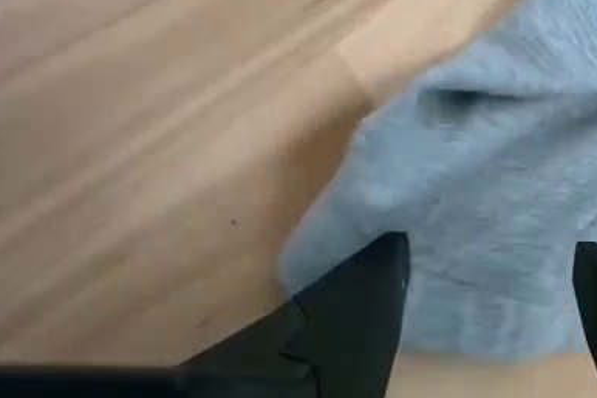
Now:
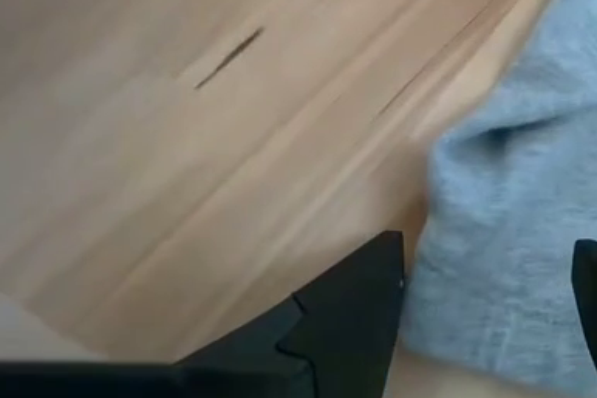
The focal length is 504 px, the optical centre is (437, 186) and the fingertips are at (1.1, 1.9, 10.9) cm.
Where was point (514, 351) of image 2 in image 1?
[423, 314]
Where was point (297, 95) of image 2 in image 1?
out of view
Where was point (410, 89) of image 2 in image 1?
out of view
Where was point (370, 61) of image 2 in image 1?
out of view
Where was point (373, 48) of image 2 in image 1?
out of view
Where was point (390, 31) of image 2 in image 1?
out of view
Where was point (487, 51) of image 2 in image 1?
out of view
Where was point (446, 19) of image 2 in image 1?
out of view
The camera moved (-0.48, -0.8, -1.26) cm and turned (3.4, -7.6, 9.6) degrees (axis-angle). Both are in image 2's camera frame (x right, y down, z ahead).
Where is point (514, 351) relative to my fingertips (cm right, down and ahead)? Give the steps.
Same point in image 1: (423, 314)
Lens distortion: small
With the camera's turn undone = (423, 314) rotated by (-3.4, 7.6, -9.6) degrees = (515, 342)
Shift in y = 342 - 351 = -9 px, too small to triangulate
Estimated depth ≈ 12.5 cm
Right of the camera = (x - centre x) · depth / focal length = (514 - 437) · 12.5 / 504 = 1.9 cm
Down from the camera = (y - centre y) · depth / focal length = (351 - 186) · 12.5 / 504 = 4.1 cm
From the fingertips = (right, down, depth) - fingertips = (1.9, 4.1, 12.5) - (1.1, 1.9, 10.9) = (0.8, 2.2, 1.6) cm
Between the fingers? no
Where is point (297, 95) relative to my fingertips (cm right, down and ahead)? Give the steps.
Same point in image 1: out of view, so can't triangulate
Estimated depth ≈ 10.7 cm
Right of the camera = (x - centre x) · depth / focal length = (297 - 437) · 10.7 / 504 = -3.0 cm
Down from the camera = (y - centre y) · depth / focal length = (95 - 186) · 10.7 / 504 = -1.9 cm
From the fingertips = (right, down, depth) - fingertips = (-3.0, -1.9, 10.7) - (1.1, 1.9, 10.9) = (-4.1, -3.8, -0.2) cm
Between the fingers? no
